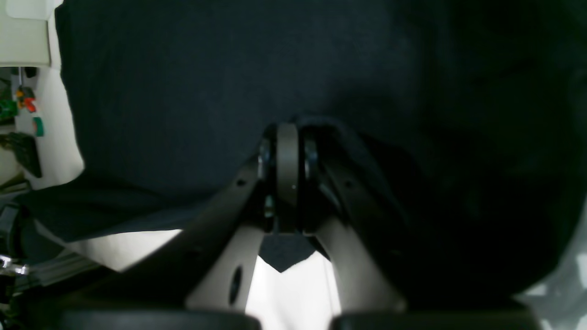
Figure out whether the point at (48, 163) or the point at (60, 106) is nearer the camera. Format: JSON
Answer: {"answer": "point at (60, 106)"}
How far apart, point to point, are the point at (13, 31) and the point at (291, 287)? I need it in cm. Format: JSON
Answer: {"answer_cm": 74.6}
I want the one farther from the camera, the point at (28, 92) or the point at (291, 287). Format: JSON
Answer: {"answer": "point at (28, 92)"}
The point at (40, 145) or the point at (13, 31), farther from camera? Format: JSON
Answer: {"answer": "point at (40, 145)"}
Less than 100 centimetres between the lens and the point at (58, 148)? Format: JSON
Answer: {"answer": true}
